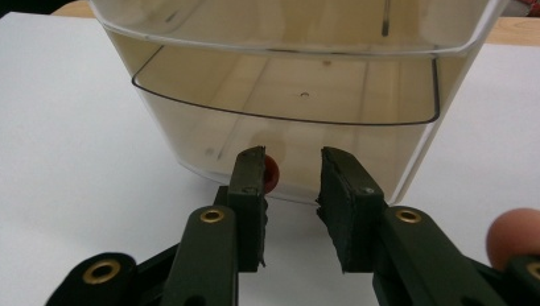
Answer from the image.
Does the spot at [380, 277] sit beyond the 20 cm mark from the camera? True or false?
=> False.
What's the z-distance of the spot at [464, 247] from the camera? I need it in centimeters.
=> 14.4
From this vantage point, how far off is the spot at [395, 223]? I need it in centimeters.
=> 6.8
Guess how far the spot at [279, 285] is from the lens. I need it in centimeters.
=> 14.3
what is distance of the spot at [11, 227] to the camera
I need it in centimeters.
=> 18.0
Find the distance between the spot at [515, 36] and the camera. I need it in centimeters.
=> 27.2
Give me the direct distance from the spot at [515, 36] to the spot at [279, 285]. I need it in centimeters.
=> 31.7
